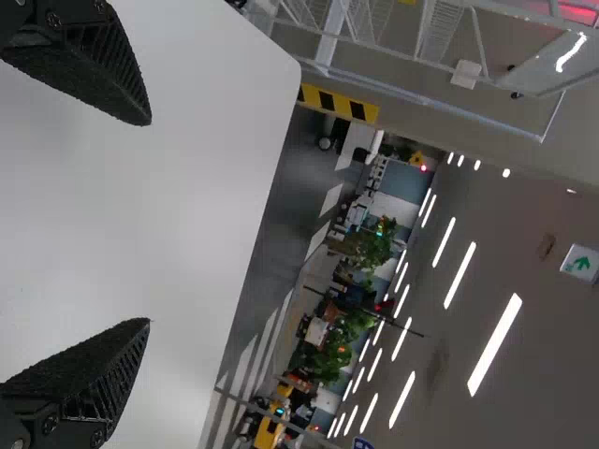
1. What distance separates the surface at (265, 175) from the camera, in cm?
58.6 centimeters
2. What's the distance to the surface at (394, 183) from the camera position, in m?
14.770 meters
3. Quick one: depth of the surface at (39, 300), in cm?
24.5 centimeters
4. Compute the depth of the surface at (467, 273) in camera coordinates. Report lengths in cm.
603.7 centimeters
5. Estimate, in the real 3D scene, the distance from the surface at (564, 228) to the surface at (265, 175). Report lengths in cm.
392.8 centimeters
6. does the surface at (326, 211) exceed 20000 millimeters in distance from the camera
No
